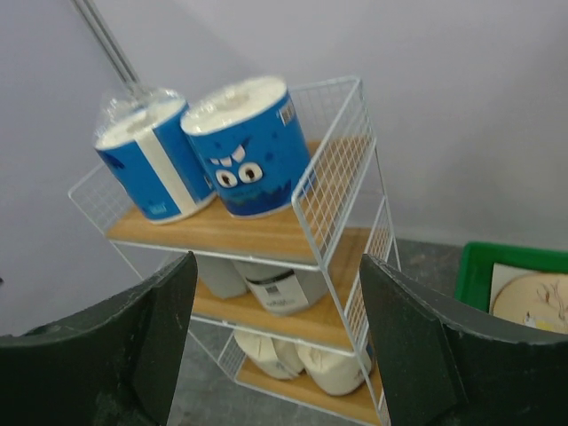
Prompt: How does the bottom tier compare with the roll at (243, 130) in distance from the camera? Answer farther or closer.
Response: farther

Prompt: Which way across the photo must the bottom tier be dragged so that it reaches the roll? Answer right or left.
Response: left

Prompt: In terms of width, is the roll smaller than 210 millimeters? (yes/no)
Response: yes

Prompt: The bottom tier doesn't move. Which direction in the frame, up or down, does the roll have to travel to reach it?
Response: down

